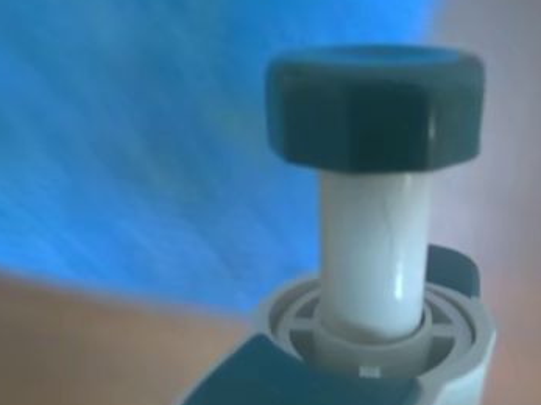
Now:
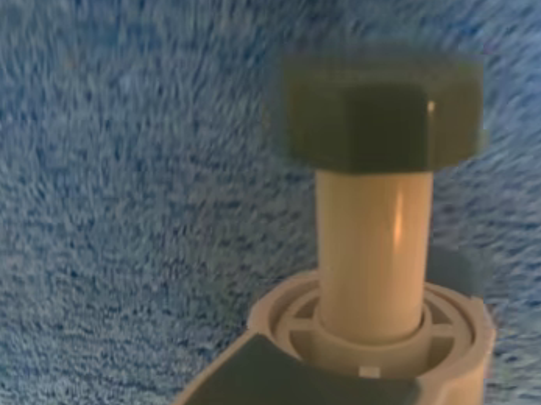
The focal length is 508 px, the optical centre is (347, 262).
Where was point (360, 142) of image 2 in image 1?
moved
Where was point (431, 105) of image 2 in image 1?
moved
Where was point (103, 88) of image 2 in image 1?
out of view
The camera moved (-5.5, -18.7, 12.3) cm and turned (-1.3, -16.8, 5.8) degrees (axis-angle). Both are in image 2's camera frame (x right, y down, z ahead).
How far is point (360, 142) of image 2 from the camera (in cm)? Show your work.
Same point in image 1: it moved, so can't triangulate
Depth by eye ≈ 6.4 cm
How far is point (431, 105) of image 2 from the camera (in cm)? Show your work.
Same point in image 1: it moved, so can't triangulate
Depth by eye ≈ 6.4 cm
